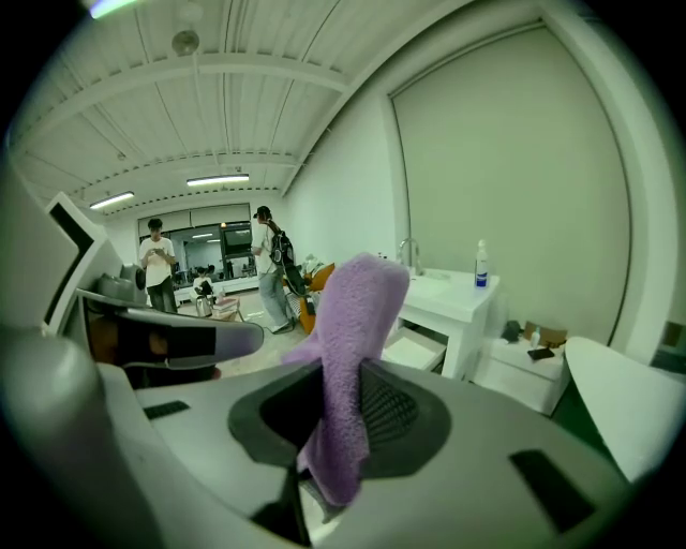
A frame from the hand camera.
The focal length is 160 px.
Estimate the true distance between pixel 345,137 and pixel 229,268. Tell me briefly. The distance is about 4.27 m.
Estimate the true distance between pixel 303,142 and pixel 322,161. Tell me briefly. The distance is about 0.64 m.
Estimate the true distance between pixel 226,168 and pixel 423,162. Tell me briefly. The distance is about 3.55 m.
